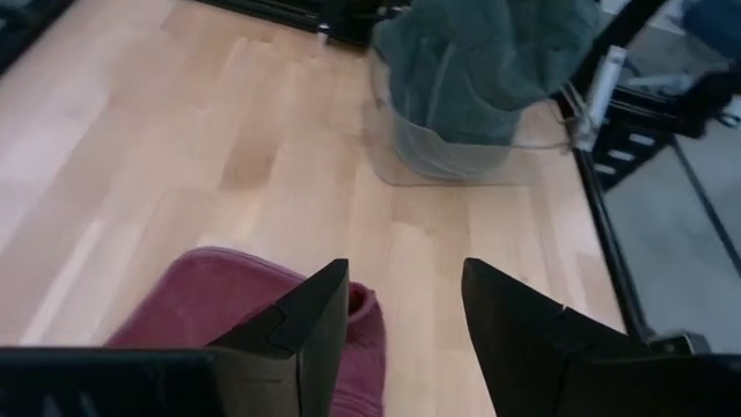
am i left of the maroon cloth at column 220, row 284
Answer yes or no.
no
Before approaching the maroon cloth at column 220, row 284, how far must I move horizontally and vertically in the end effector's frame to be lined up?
left 136mm, down 104mm
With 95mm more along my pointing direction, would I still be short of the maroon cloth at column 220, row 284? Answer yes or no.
yes
